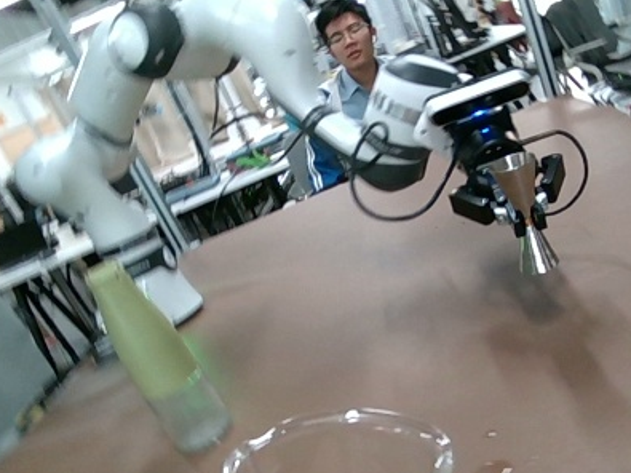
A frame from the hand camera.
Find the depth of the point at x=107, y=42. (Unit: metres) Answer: 0.955
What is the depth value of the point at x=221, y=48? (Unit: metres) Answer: 0.932
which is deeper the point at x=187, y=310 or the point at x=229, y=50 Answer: point at x=187, y=310
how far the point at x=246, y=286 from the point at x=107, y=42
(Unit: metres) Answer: 0.529
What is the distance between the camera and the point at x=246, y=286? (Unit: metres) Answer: 1.289
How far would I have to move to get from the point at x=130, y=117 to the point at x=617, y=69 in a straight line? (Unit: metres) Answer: 1.141
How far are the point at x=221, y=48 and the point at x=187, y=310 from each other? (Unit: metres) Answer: 0.516
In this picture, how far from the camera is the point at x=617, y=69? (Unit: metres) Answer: 1.479
